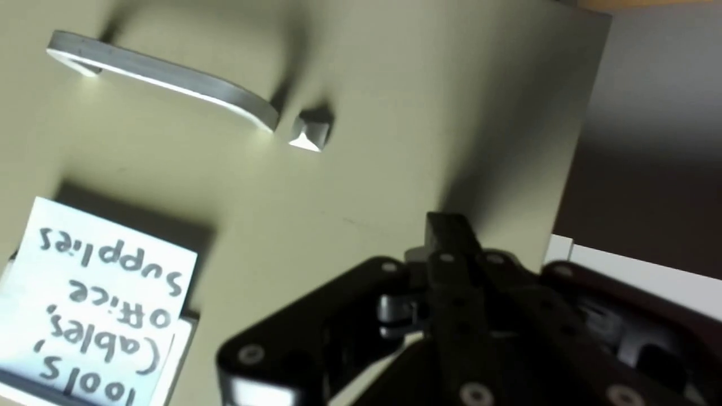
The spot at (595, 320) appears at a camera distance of 4.4 inches.
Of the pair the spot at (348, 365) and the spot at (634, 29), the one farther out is the spot at (634, 29).
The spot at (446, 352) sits 3.1 inches from the camera.
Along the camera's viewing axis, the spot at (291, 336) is 3.6 inches out.
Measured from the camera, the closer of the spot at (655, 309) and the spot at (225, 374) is the spot at (225, 374).
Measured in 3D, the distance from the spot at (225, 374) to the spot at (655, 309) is 4.0 inches.
